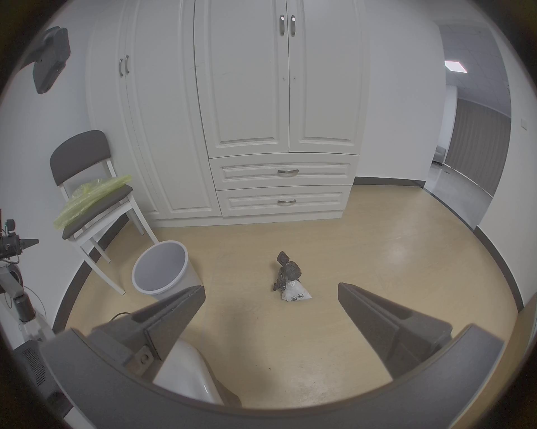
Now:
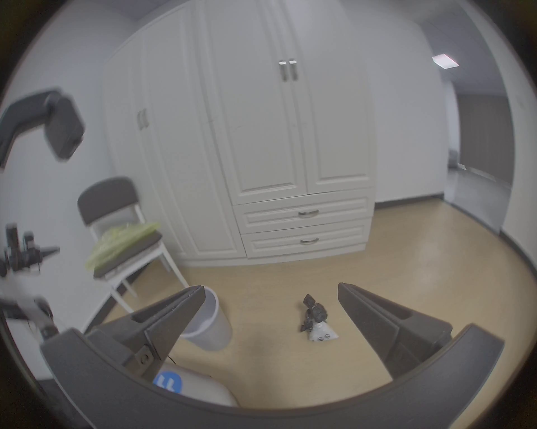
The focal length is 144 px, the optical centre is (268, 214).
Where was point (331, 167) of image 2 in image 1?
[316, 127]
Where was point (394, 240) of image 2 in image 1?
[370, 213]
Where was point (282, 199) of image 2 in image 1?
[262, 154]
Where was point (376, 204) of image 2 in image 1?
[356, 178]
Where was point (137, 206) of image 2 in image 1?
[109, 161]
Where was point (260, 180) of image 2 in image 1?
[240, 132]
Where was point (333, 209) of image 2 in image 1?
[314, 170]
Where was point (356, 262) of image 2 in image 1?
[332, 228]
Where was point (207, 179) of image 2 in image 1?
[184, 129]
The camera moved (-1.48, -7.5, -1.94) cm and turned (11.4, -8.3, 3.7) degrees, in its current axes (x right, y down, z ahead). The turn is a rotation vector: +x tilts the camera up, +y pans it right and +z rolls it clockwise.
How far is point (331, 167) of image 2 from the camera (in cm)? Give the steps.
Match in image 1: (316, 127)
Lens distortion: too large to triangulate
Estimated depth ~ 65.0 cm
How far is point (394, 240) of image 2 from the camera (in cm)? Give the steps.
Match in image 1: (370, 213)
Lens distortion: too large to triangulate
Estimated depth ~ 87.4 cm
